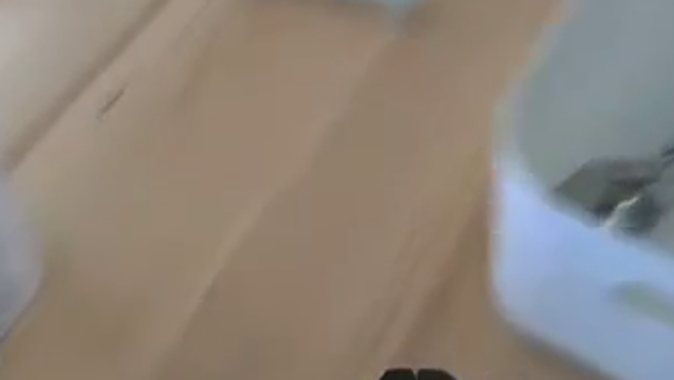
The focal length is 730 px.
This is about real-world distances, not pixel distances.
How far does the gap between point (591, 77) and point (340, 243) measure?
0.111 metres

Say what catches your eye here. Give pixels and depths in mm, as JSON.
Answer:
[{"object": "table", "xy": [281, 318], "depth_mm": 230}]

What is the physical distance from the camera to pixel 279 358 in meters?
0.223

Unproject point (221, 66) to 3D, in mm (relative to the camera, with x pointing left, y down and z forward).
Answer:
(44, -46, 287)

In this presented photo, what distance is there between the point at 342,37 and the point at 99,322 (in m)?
0.142

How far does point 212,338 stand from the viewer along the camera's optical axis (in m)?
0.227

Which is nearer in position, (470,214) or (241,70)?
(470,214)

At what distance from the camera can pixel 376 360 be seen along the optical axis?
0.221 meters

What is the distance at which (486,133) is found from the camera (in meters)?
0.266

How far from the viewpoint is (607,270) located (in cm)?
16.6

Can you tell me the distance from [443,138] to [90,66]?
0.452 feet

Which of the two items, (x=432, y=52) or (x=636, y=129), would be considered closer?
(x=636, y=129)

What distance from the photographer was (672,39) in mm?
277

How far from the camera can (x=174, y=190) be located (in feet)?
0.844

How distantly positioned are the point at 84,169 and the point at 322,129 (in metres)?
0.086

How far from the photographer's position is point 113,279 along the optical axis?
24.0 cm

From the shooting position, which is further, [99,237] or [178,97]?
[178,97]

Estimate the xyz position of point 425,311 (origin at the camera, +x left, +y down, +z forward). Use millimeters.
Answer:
(-28, 39, 229)
